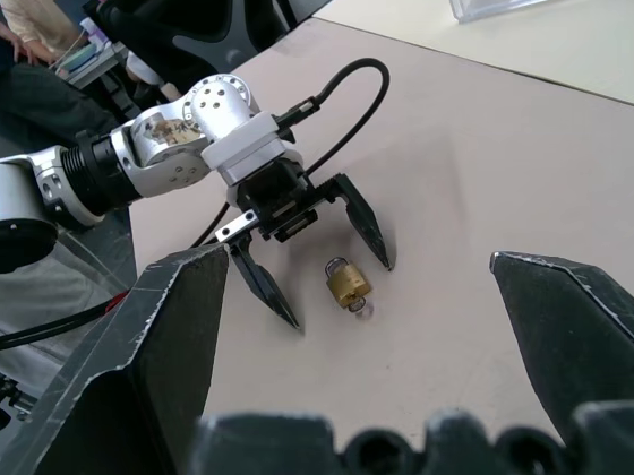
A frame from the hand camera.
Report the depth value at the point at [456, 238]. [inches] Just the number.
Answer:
10.3
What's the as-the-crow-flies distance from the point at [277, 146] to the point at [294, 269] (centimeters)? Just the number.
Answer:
9.5
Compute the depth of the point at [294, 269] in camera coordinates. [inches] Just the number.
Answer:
12.3
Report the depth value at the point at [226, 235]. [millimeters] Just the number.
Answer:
283
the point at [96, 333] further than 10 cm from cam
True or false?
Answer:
False.
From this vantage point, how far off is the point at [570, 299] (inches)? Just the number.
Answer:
2.9
